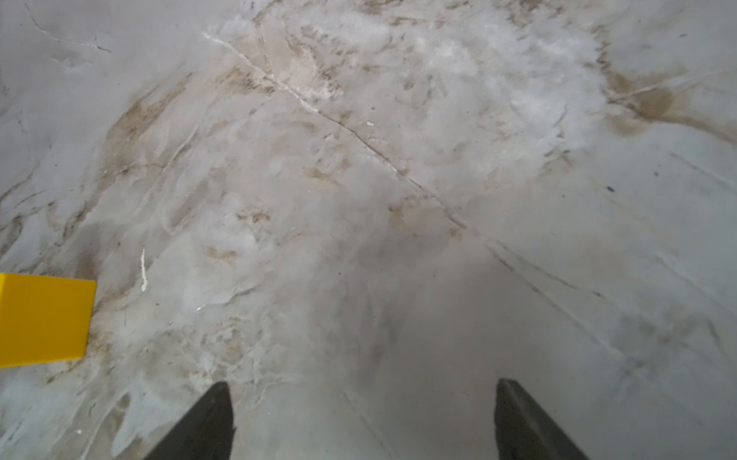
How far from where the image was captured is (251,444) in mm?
144

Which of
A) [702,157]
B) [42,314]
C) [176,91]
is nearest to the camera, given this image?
[702,157]

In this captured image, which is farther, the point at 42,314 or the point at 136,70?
the point at 136,70

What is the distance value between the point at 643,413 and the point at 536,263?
0.159 feet

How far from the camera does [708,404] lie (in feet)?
0.372

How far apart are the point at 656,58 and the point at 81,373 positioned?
26.2 centimetres

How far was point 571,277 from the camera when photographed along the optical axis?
127 mm

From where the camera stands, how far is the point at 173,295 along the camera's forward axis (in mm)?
164

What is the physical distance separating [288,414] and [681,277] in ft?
0.456

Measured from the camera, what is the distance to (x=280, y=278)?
153 mm

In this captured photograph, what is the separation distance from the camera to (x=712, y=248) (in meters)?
0.119

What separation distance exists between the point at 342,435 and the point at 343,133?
0.108 meters

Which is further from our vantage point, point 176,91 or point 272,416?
point 176,91

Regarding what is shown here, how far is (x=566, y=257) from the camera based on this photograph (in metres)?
0.129

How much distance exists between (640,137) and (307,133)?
0.128 m

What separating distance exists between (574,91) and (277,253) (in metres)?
0.131

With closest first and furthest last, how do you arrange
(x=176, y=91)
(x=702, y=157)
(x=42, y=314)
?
(x=702, y=157) < (x=42, y=314) < (x=176, y=91)

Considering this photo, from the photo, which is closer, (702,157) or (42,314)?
(702,157)

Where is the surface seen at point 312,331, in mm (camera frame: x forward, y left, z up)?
(146, 21, -35)

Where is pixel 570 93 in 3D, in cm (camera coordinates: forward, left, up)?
(13.8, -7.7, 4.9)

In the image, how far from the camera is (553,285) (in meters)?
0.128

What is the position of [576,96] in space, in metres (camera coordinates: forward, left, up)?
(0.137, -0.079, 0.048)

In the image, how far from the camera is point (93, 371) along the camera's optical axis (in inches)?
6.58
